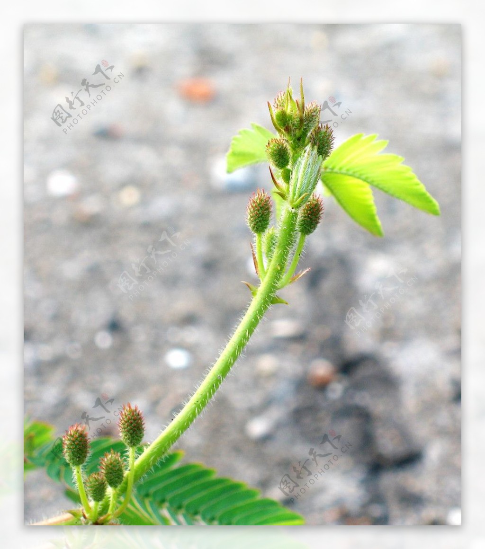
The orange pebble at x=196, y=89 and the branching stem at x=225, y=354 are 222 mm apart.
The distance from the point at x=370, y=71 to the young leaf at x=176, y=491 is 198 mm.
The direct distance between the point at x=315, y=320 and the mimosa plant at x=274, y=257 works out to 190 mm.
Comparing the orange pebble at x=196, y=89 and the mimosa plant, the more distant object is the orange pebble.
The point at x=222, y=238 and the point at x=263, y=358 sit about 49 mm from each other.
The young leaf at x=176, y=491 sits 206 mm from the camera.
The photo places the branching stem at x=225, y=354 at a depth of 161 mm.
